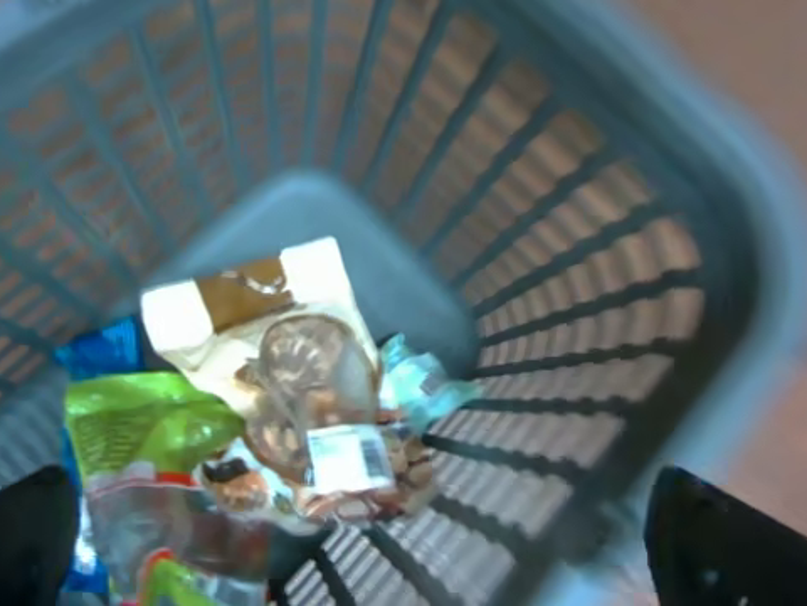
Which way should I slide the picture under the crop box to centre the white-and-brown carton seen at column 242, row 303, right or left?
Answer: right
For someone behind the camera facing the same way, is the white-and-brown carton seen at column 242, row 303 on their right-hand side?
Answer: no
